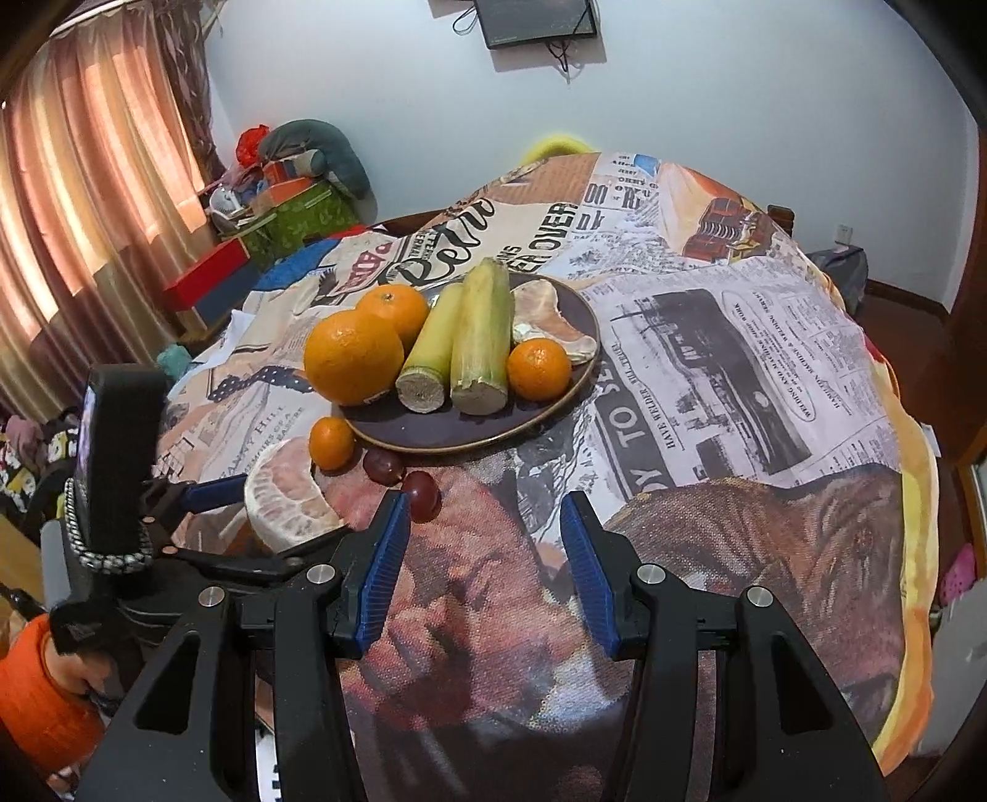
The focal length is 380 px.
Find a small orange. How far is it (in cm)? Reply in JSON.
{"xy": [540, 371], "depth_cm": 20.9}
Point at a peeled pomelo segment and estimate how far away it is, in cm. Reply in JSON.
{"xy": [289, 511], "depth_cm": 19.0}
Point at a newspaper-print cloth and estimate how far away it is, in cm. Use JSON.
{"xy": [741, 432], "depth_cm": 18.6}
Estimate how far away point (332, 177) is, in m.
1.395
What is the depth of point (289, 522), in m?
0.183
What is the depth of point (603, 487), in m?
0.181
